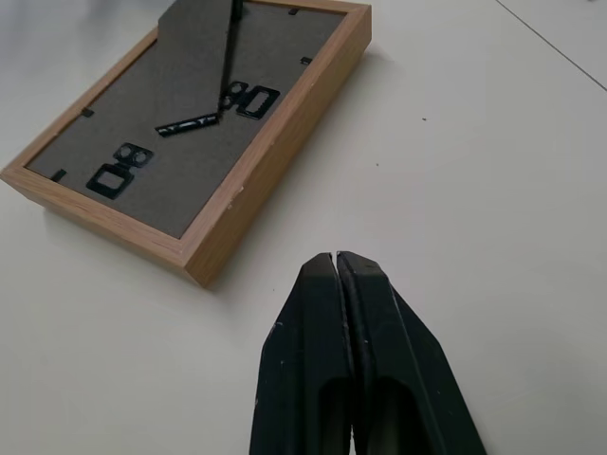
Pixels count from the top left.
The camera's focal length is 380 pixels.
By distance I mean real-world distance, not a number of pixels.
[request] Estimate the distance that separates the spot at x=37, y=191 and the spot at x=60, y=197.
[reply] 1.4 cm
[request] Estimate the distance that separates the spot at x=290, y=247 and the spot at x=246, y=256.
[reply] 1.9 cm
[request] Estimate the distance that separates the spot at x=119, y=252 and the spot at x=282, y=137.
[reply] 8.9 cm
[request] Depth of the spot at x=60, y=197 from the viewer?
[reply] 15.8 cm
[request] I'd like the distance from the camera to the spot at x=545, y=39.
[reply] 19.3 cm
[request] Guess how far the spot at x=282, y=137 is from the lens.
[reply] 15.9 cm
